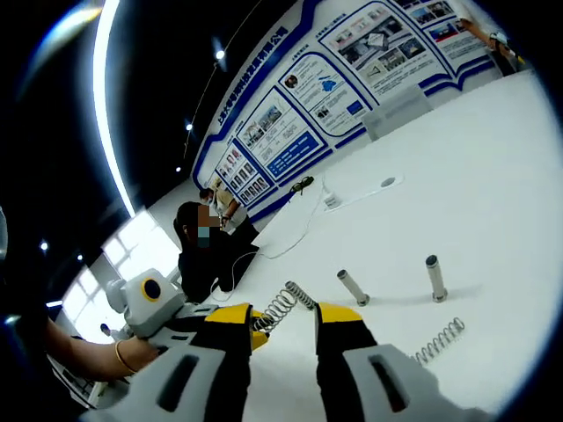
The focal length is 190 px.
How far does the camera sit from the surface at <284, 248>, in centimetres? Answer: The surface at <284, 248> sits about 53.7 cm away.
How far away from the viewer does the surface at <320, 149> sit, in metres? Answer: Looks like 2.296 m.
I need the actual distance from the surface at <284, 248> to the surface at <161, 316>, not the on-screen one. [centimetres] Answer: About 41.0 cm.
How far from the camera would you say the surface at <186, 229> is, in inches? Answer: Looks like 30.7 in.
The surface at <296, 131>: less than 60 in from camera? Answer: no
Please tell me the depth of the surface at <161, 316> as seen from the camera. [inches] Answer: The camera is 5.9 in from the surface at <161, 316>.
